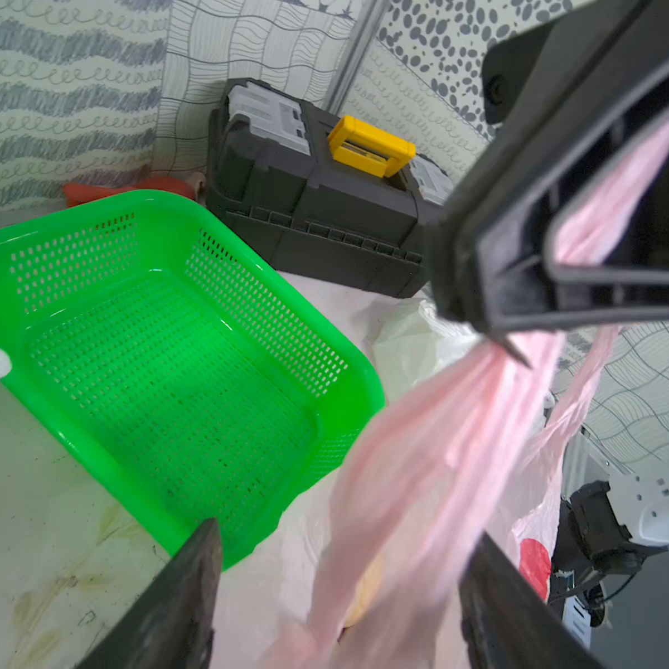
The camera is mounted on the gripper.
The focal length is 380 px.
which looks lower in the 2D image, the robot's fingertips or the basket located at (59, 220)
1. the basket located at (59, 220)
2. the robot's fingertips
2

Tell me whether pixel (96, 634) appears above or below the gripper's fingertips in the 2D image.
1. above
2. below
2

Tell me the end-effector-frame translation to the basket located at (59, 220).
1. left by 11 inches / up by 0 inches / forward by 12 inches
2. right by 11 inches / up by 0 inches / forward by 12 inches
1

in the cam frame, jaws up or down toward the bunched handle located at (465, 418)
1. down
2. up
2

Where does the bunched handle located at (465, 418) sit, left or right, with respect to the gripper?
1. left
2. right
2

